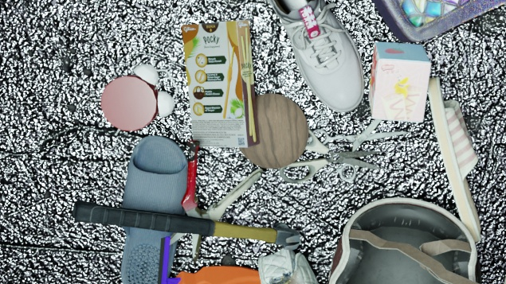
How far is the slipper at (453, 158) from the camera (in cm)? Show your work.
Edge pixels: (436, 77), (480, 239)
Real size parallel to the image plane ≈ 25.7 cm
Size in the image = √((480 − 436)² + (239 − 77)²) = 168 px
Focal length ≈ 730 px
Depth = focal length × real size / size in the image = 730 × 25.7 / 168 = 111.7 cm
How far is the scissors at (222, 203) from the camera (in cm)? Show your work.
Edge pixels: (262, 170), (193, 259)
Real size parallel to the image plane ≈ 17.4 cm
Size in the image = √((262 − 193)² + (259 − 170)²) = 113 px
Depth = focal length × real size / size in the image = 730 × 17.4 / 113 = 112.4 cm
